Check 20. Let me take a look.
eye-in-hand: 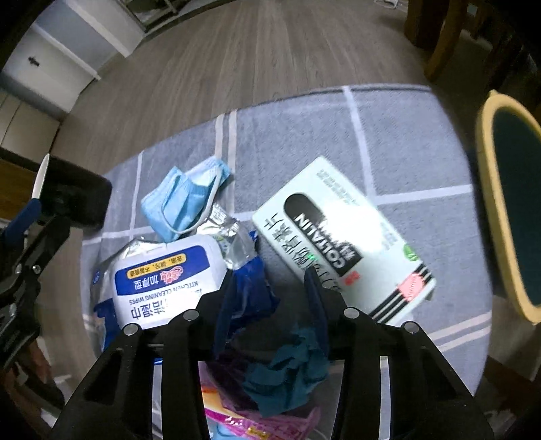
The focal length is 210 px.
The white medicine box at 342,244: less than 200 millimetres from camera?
yep
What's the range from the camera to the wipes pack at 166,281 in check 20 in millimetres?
128 millimetres
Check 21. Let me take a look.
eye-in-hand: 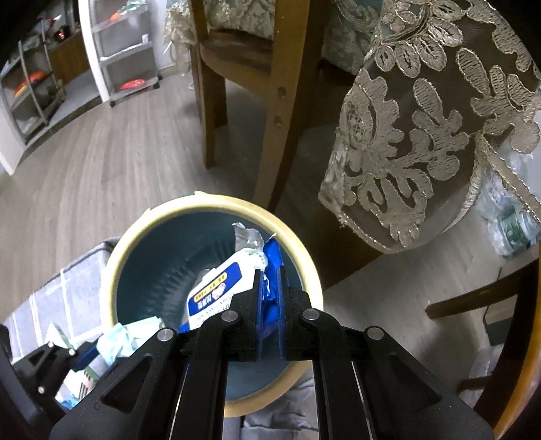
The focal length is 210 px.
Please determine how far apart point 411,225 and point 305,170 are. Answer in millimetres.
555 millimetres
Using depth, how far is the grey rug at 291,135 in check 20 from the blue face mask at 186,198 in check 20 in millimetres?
103 millimetres
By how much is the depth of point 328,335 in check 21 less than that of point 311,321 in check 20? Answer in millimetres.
76 millimetres
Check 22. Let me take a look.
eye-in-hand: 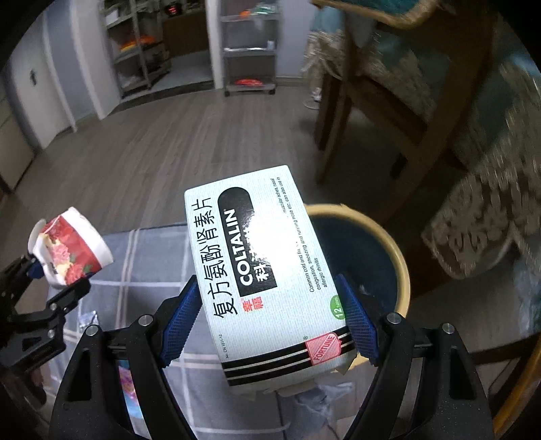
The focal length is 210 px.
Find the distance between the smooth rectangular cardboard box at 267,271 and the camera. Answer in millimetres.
104 millimetres
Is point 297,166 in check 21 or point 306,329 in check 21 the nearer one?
point 306,329 in check 21
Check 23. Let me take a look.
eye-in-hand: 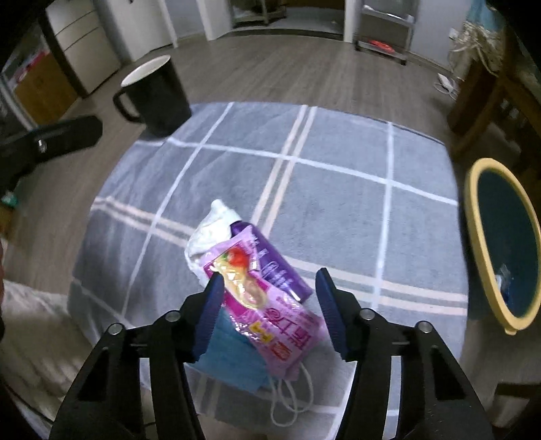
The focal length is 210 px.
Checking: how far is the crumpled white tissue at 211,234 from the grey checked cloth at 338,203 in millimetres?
129 millimetres
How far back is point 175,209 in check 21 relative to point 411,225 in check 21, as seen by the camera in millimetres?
112 millimetres
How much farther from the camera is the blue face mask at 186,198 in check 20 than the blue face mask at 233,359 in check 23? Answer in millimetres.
23 millimetres
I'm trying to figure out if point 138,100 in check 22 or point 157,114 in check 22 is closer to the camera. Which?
point 157,114 in check 22
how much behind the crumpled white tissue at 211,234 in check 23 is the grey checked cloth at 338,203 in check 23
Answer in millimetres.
33 millimetres
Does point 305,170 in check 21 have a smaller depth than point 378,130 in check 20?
nope
